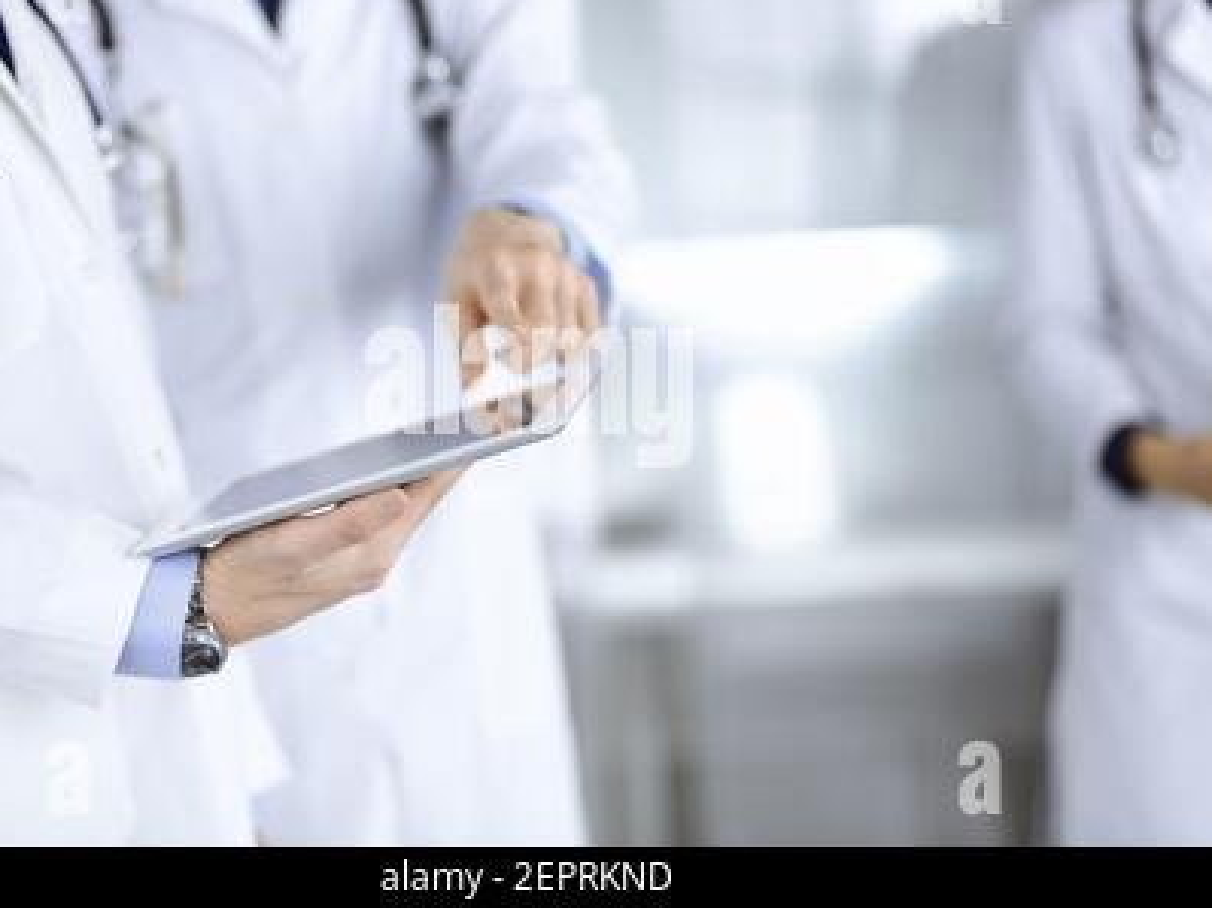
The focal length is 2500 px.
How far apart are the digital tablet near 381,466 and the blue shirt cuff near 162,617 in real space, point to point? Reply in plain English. Approximately 14 centimetres.
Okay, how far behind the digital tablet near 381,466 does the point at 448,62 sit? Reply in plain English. 41 centimetres, approximately.
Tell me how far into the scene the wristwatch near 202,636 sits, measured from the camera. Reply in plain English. It's roughly 129 centimetres from the lens.
